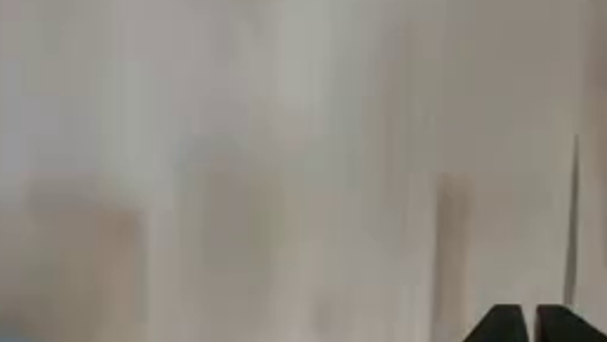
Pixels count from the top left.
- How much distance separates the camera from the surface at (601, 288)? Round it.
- around 24 cm
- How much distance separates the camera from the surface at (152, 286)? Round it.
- around 25 cm
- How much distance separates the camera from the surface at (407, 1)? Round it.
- around 24 cm
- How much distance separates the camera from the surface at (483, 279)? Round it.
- around 24 cm
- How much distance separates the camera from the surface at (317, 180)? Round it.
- around 24 cm
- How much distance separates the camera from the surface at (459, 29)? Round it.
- around 23 cm
